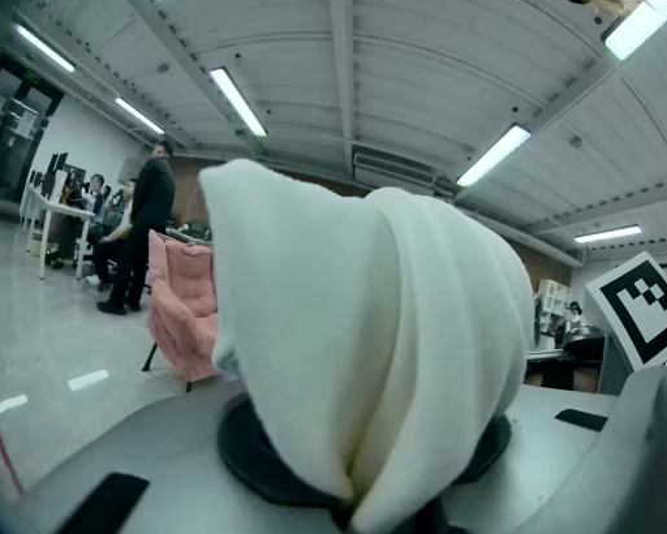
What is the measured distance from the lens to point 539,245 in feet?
8.848

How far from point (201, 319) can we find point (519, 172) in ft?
12.366

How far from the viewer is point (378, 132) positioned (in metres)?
2.315

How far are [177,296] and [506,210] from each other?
4.755 meters

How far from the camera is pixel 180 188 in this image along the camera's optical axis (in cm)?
390.4

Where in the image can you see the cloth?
(366, 362)

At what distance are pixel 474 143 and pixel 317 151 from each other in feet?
8.390

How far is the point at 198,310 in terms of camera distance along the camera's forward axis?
1159 mm

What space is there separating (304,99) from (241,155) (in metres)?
2.287

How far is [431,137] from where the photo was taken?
6.665 ft

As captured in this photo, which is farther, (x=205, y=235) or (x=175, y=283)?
(x=205, y=235)

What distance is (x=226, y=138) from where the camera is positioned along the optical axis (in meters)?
3.498

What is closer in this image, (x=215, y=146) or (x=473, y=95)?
(x=473, y=95)

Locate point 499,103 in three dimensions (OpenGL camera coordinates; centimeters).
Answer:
(151.4, 157.1, -113.6)

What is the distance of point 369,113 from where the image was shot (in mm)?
2031

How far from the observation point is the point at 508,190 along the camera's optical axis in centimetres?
230.4

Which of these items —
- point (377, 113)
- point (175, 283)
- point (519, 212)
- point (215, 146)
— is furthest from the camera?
point (215, 146)

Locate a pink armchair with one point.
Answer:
(183, 304)

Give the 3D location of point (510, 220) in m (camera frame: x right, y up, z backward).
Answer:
(3.496, 0.939, -2.980)
